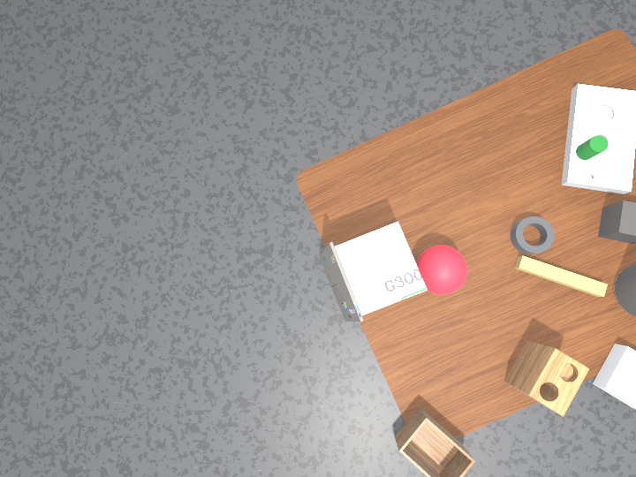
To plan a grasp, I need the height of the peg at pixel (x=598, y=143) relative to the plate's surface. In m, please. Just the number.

0.03

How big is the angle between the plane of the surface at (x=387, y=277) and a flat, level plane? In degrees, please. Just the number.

0

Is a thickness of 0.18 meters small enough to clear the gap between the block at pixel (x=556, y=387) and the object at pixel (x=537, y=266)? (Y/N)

N

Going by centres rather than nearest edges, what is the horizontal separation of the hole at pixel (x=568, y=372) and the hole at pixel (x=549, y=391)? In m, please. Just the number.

0.03

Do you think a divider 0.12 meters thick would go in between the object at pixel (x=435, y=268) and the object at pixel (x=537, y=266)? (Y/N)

N

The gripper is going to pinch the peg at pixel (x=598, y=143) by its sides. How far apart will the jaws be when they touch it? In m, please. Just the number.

0.02

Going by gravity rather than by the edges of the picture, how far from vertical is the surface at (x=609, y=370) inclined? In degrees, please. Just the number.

1

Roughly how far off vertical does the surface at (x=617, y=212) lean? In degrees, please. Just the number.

1

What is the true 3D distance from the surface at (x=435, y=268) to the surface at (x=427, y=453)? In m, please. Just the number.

0.25

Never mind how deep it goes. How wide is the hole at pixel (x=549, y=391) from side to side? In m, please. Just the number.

0.02

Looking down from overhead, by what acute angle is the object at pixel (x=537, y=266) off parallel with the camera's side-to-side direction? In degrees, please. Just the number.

20

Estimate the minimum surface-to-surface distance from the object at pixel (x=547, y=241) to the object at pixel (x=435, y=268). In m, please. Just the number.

0.08

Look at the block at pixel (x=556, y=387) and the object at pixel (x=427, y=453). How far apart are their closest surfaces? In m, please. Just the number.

0.10

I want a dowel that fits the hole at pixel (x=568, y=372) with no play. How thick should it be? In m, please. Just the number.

0.02

